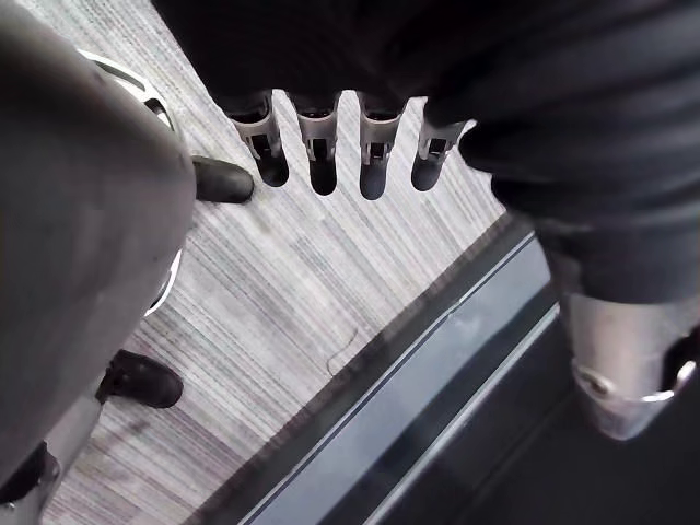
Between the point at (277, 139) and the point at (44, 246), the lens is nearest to the point at (44, 246).
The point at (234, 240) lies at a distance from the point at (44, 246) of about 47 centimetres.
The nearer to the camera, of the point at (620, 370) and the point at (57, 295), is the point at (620, 370).
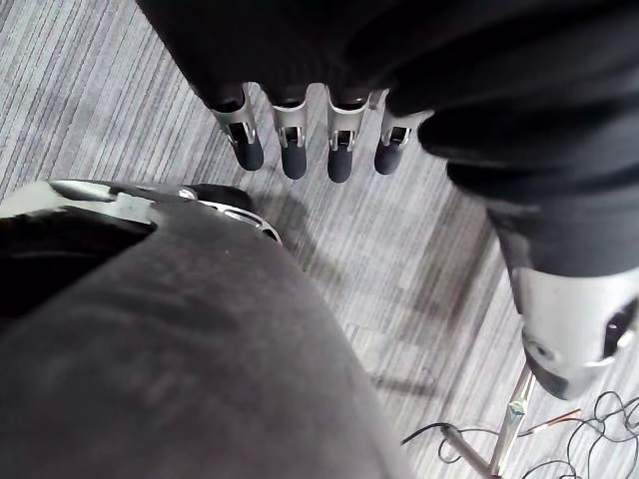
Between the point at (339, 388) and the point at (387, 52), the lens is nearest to the point at (387, 52).
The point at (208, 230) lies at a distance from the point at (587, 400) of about 122 centimetres.
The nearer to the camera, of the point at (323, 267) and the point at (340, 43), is the point at (340, 43).
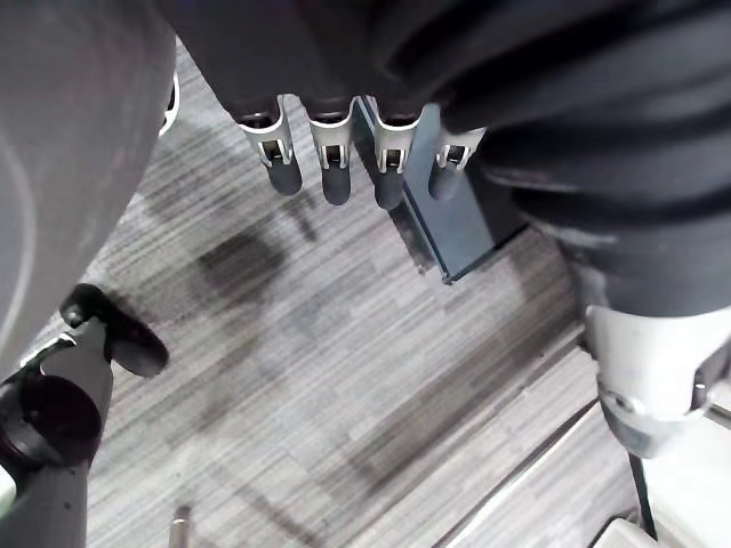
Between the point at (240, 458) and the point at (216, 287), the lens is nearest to the point at (216, 287).
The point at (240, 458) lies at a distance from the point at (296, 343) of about 26 centimetres.
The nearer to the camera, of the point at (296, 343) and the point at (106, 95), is the point at (106, 95).
